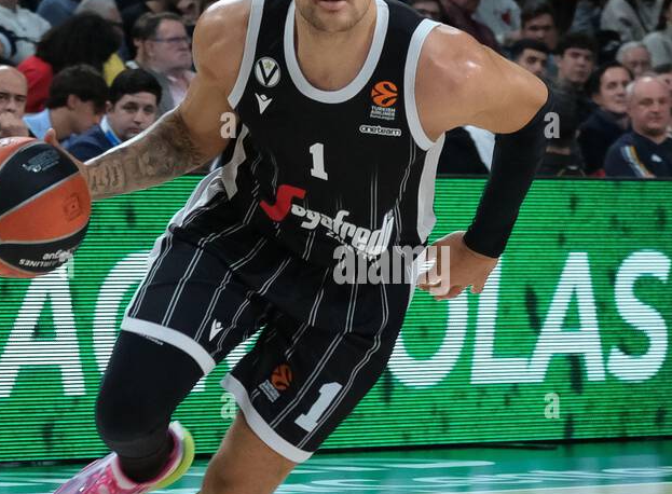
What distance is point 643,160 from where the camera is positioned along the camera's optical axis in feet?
40.2

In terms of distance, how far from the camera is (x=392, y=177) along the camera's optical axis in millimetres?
5371

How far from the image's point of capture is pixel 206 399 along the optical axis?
10.5 metres

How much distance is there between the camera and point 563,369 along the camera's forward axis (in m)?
11.6

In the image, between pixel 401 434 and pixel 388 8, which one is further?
pixel 401 434

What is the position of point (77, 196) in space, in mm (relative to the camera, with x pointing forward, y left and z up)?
(5199, 660, 127)

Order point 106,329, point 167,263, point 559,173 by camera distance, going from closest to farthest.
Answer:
1. point 167,263
2. point 106,329
3. point 559,173

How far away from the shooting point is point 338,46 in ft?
17.5

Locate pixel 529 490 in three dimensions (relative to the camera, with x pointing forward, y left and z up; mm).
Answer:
(9678, -926, -1167)

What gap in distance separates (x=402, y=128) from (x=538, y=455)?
6.14 meters

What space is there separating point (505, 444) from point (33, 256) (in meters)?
6.78

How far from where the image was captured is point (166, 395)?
196 inches

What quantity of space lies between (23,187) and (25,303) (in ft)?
16.3

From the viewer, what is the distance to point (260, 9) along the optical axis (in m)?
5.37

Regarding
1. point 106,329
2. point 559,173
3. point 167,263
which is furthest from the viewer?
point 559,173

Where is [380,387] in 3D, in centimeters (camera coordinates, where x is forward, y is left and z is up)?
(1109, -24, -77)

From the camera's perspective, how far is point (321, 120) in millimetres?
5299

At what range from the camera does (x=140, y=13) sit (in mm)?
12658

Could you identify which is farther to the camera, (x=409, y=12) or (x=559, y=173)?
(x=559, y=173)

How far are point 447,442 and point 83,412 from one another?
2237 millimetres

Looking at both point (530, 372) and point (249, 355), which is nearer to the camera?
point (249, 355)

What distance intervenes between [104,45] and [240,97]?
6.11 m

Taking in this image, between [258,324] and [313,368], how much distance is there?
206mm
